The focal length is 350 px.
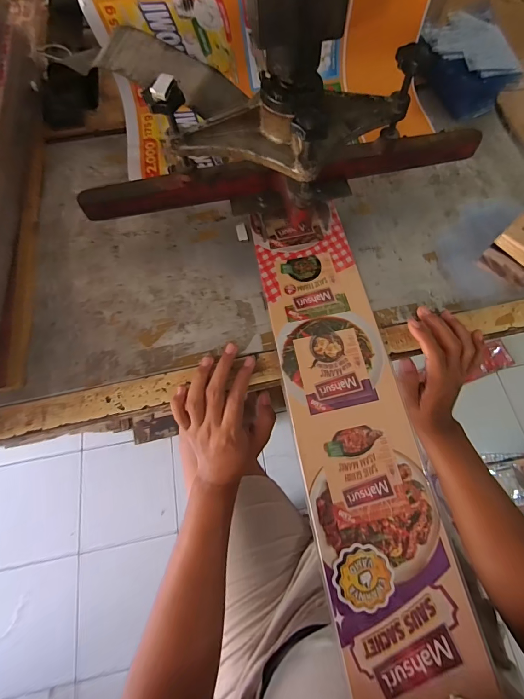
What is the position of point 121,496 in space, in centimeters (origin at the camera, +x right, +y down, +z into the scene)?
(-49.0, 50.6, 132.9)

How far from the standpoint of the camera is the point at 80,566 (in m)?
1.22

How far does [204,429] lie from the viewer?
41.5cm

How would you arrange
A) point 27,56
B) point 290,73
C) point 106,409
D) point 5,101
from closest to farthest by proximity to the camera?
1. point 290,73
2. point 106,409
3. point 5,101
4. point 27,56

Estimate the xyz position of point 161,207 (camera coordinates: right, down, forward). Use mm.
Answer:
(-119, -171, 413)

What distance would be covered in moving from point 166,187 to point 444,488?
20.12 inches

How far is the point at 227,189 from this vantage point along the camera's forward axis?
421 mm

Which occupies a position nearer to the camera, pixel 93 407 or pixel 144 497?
pixel 93 407

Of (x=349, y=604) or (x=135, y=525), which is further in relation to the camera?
(x=135, y=525)

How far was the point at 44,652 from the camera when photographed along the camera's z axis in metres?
1.15

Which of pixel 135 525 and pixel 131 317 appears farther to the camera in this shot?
pixel 135 525

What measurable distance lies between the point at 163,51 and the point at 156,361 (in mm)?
353

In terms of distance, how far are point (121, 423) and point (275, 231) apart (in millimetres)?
1070

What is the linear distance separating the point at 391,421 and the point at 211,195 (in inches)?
13.26

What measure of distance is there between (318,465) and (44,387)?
0.32 m

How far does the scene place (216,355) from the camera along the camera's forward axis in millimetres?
418

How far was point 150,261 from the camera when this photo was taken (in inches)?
18.28

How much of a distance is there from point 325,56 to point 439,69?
182 mm

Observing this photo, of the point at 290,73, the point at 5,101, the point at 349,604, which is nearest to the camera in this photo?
the point at 290,73

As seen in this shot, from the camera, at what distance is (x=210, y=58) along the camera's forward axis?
1.681ft

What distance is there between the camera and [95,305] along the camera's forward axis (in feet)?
1.47

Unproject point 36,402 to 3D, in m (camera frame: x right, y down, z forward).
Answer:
(-0.252, 0.056, 0.417)

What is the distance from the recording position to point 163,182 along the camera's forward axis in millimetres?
390
